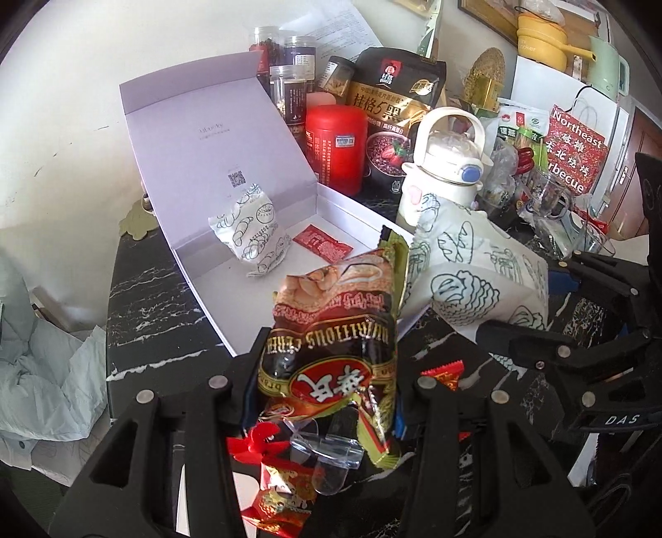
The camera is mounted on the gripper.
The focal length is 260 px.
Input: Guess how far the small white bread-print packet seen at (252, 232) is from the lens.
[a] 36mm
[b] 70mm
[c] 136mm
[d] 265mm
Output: d
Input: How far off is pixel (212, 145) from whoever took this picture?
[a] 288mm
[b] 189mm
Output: a
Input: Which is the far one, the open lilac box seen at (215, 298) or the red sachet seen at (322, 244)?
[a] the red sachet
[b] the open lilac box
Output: a
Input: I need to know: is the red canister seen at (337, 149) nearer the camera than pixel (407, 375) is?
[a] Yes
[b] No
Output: b
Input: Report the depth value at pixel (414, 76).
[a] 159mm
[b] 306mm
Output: b
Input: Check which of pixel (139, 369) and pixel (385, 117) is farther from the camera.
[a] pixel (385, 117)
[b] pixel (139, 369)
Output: a
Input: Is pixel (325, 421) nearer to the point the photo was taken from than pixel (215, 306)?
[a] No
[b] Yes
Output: b
